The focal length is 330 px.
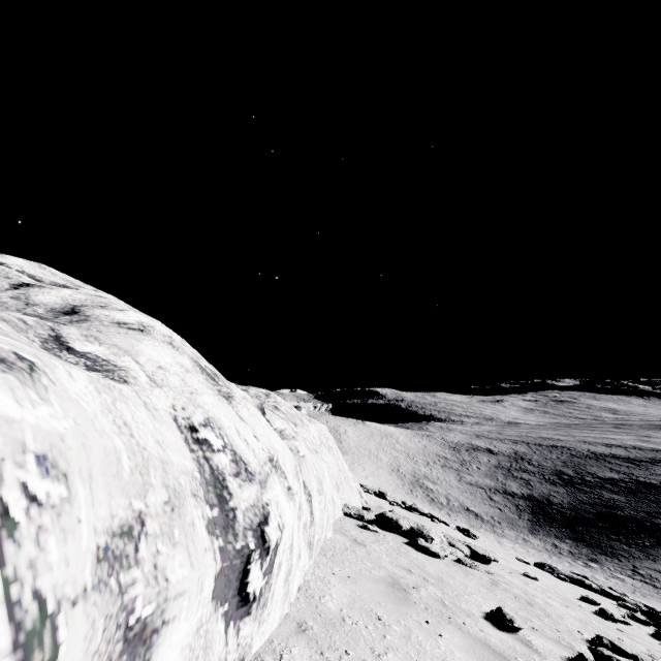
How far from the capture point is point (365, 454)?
7112 cm

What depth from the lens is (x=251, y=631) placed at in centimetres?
302

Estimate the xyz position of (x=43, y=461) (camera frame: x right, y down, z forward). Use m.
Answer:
(-1.37, 0.63, 1.58)

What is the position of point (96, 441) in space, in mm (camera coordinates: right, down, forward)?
(-1414, 671, 1997)

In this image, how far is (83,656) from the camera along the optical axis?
1.42 m

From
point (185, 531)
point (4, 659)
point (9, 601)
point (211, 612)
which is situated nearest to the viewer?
point (4, 659)

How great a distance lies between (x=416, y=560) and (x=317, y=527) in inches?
155

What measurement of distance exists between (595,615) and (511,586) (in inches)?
91.5

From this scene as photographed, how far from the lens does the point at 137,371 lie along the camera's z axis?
3.43 meters

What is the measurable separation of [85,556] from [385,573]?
6.45 meters

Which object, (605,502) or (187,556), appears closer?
(187,556)

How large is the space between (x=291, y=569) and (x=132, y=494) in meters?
2.62

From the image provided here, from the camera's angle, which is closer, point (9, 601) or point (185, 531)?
point (9, 601)

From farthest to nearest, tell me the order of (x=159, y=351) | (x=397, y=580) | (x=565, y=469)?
(x=565, y=469) > (x=397, y=580) > (x=159, y=351)

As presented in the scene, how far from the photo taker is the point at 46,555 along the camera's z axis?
54.2 inches

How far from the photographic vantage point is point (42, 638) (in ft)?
4.01

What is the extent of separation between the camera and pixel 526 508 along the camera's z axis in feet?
191

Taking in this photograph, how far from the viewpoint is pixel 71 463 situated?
1733mm

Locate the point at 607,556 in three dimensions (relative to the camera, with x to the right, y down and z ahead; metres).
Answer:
(35.84, 29.17, 42.72)

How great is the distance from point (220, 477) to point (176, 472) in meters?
0.69

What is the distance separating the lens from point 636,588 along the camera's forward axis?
33781 mm

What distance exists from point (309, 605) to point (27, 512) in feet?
13.6

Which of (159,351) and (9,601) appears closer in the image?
(9,601)
